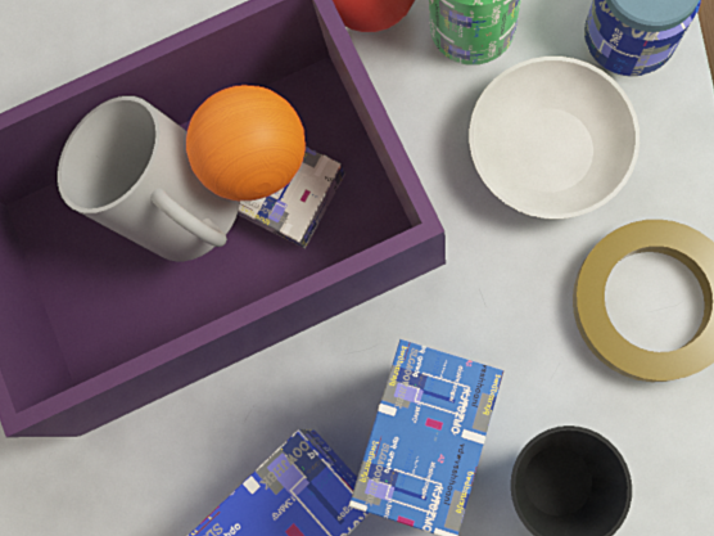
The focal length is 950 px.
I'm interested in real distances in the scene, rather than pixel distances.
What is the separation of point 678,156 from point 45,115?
0.458 m

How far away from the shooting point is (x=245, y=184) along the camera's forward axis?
2.007 feet

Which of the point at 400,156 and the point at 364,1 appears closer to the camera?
the point at 400,156

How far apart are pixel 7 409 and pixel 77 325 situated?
13.4 centimetres

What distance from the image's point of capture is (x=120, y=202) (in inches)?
24.05

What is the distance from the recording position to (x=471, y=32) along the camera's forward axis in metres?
0.673

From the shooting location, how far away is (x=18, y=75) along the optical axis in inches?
30.47

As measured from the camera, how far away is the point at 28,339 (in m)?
0.676

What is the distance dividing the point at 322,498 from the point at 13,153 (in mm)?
322

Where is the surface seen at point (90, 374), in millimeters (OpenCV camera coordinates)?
(-198, 79, 723)

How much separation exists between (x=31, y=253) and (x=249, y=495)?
0.268 m

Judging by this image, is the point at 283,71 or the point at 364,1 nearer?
the point at 364,1

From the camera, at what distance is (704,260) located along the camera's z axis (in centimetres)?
67.3

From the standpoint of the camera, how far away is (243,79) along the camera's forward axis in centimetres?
72.1

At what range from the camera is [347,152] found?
2.407ft

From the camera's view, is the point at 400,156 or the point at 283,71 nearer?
the point at 400,156

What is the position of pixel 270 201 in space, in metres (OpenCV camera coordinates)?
(-0.064, -0.049, 0.704)
